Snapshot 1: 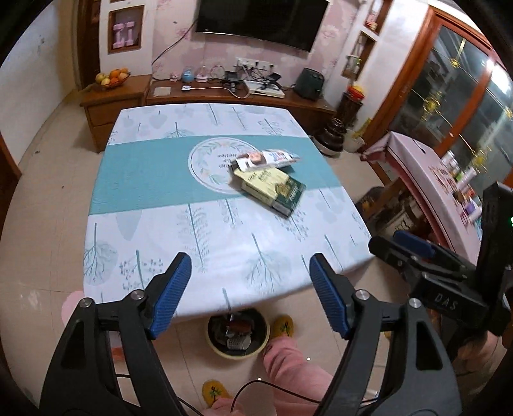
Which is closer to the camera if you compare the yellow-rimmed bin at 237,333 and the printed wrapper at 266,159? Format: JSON {"estimate": "printed wrapper"}
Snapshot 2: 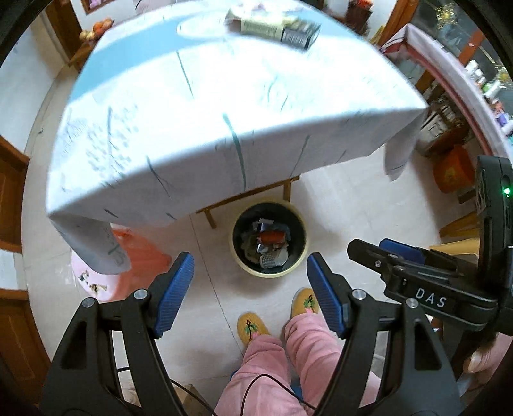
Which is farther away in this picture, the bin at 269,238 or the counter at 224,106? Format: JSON {"estimate": "bin"}
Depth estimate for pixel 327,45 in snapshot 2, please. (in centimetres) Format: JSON {"estimate_cm": 27}
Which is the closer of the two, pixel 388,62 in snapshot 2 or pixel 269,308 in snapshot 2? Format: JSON {"estimate": "pixel 388,62 in snapshot 2"}
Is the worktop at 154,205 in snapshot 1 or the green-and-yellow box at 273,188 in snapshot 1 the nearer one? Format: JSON {"estimate": "worktop"}
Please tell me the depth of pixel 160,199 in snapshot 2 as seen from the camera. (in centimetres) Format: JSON {"estimate_cm": 24}
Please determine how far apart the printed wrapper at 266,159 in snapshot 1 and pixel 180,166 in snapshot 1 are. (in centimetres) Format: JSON {"estimate_cm": 21}
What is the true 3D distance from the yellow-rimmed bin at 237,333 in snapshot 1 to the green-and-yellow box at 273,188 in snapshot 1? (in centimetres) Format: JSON {"estimate_cm": 67}
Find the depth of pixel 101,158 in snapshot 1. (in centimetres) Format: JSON {"estimate_cm": 121}
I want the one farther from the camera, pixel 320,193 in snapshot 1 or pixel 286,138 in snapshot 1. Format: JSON {"estimate": "pixel 286,138 in snapshot 1"}
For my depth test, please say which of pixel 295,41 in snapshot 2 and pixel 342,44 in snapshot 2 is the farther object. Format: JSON {"estimate": "pixel 342,44 in snapshot 2"}
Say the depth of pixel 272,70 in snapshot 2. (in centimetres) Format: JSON {"estimate_cm": 22}
